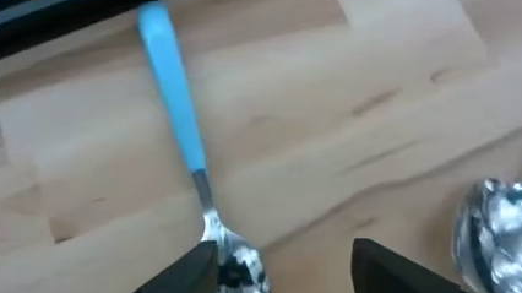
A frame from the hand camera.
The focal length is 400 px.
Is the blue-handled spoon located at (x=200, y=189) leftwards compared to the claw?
yes

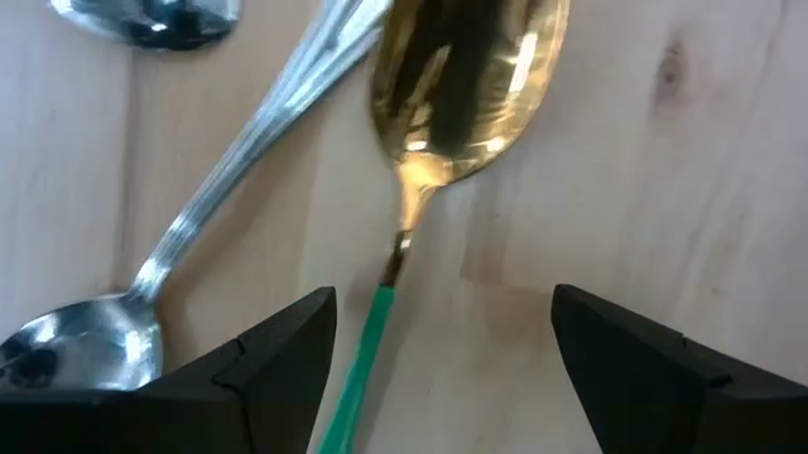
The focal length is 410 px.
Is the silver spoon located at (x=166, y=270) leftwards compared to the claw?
yes

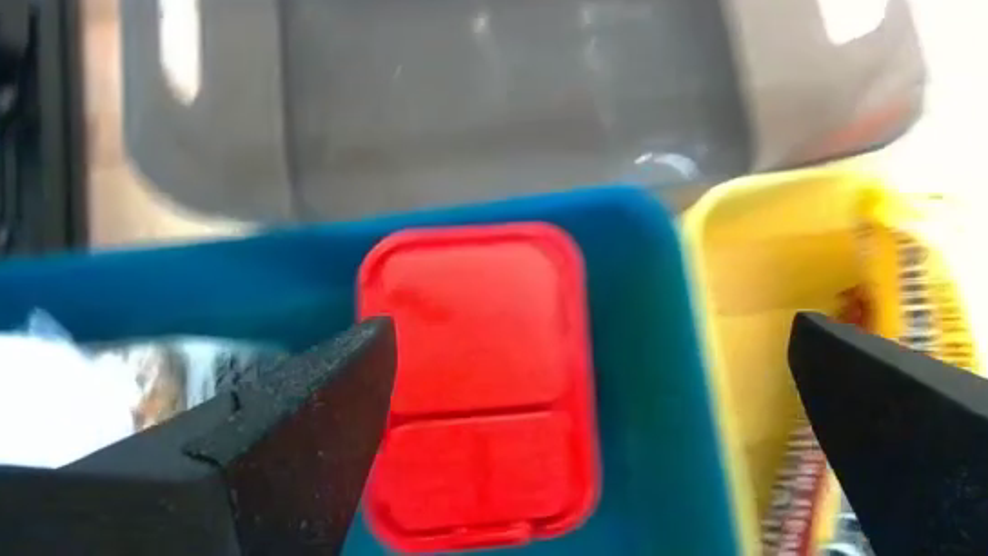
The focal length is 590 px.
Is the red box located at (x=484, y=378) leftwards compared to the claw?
yes

